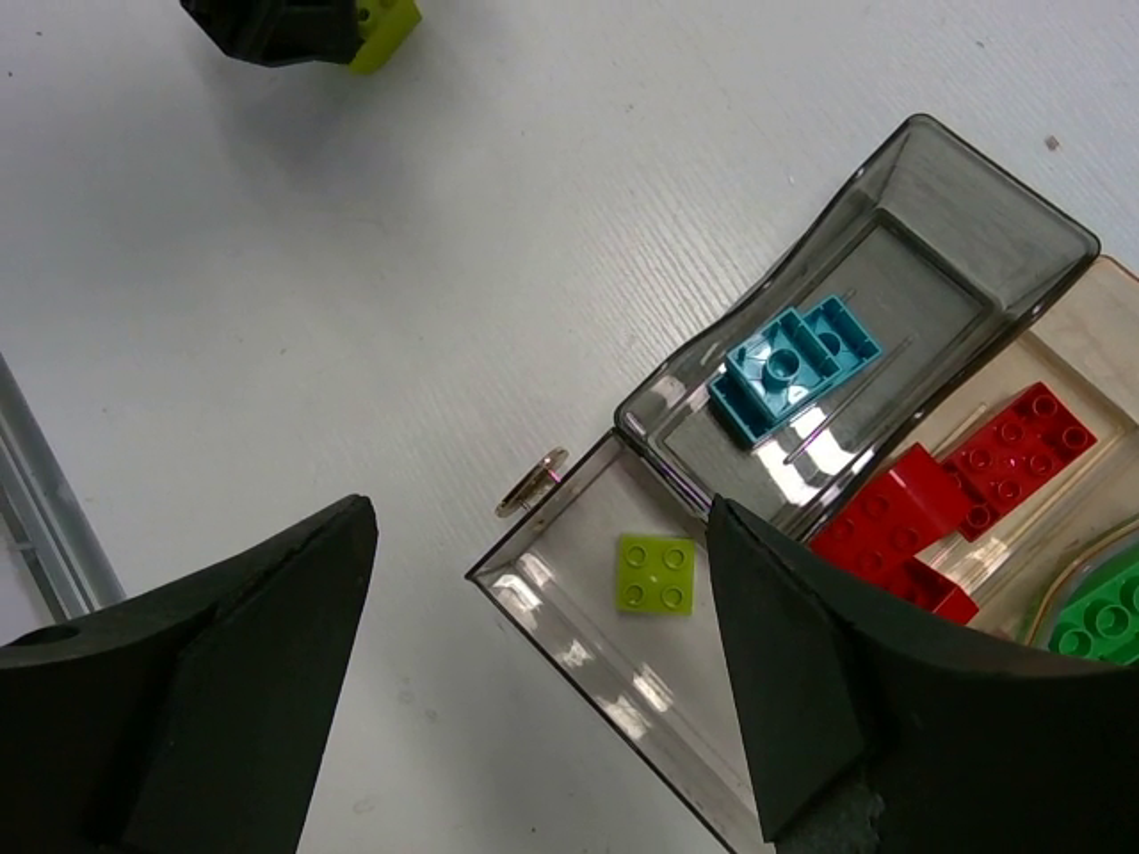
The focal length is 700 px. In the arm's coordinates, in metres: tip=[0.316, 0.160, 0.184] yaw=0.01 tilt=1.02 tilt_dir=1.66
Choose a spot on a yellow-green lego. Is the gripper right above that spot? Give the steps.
Yellow-green lego: at (654, 564)
Going straight down, the gripper lands at: (601, 522)
Error right in the image ≈ 0.023 m
Error up in the image ≈ -0.017 m
Image right, in the arm's axes = (cos(yaw), sin(yaw)) = (cos(0.01), sin(0.01)) = (1.000, 0.010)
Image up, in the arm's axes = (-sin(yaw), cos(yaw)) = (-0.010, 1.000)
Move = error right × image right + error up × image up = 0.023 × (1.000, 0.010) + (-0.017) × (-0.010, 1.000) = (0.023, -0.017) m
Goal = tip + move = (0.316, 0.160) + (0.023, -0.017) = (0.339, 0.143) m
Distance to move = √(0.023² + (-0.017)²) = 0.029 m
Lined up (within 0.02 m)? 0.029 ≥ 0.02, so no
